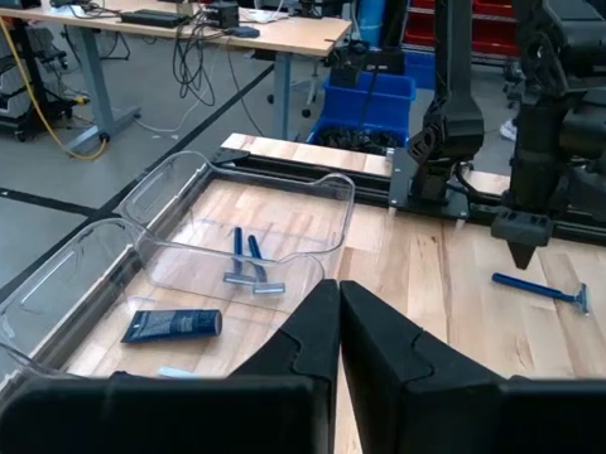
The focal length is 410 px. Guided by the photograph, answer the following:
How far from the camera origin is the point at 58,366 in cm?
40.0

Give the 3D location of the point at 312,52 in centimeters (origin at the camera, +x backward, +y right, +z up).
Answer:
(-177.0, 4.0, 75.7)

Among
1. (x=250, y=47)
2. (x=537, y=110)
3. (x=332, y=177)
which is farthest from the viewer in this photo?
(x=250, y=47)

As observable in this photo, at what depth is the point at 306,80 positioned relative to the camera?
3.419 m

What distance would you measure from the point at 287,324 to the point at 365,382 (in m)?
0.020

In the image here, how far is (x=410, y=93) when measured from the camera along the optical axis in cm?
256.2

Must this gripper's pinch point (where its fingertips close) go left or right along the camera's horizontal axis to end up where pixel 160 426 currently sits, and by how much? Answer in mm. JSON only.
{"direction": "left", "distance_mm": 22}

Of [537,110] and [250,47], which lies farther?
[250,47]

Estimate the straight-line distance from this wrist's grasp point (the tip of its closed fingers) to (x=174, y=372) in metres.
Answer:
0.352

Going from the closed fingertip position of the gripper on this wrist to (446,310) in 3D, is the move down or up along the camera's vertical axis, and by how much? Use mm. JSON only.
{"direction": "down", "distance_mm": 83}

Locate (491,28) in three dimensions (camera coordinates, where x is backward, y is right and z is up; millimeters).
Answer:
(-3909, 1811, 1909)

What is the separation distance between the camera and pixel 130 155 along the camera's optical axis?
246.4 centimetres

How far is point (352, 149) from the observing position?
2412 millimetres

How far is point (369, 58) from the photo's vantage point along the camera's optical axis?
2582 mm

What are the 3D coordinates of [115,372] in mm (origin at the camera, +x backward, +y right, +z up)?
(-400, -186, -144)

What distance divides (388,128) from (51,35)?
2.331m

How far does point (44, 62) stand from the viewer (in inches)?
109.74

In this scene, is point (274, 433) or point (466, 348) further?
point (466, 348)

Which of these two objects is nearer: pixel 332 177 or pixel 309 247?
pixel 309 247

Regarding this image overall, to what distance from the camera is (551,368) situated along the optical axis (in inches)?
17.25

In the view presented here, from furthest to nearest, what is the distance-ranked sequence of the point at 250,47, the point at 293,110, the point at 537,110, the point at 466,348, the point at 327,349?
1. the point at 293,110
2. the point at 250,47
3. the point at 466,348
4. the point at 537,110
5. the point at 327,349

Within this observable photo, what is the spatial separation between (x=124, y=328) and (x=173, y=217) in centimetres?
19.1

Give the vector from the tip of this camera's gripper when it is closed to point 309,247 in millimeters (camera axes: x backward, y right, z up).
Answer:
(-472, 0, -10)

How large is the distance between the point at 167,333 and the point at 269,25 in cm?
198.1

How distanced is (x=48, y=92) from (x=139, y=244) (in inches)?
108.01

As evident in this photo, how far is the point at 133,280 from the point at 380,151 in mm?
2051

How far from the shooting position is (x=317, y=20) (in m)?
2.212
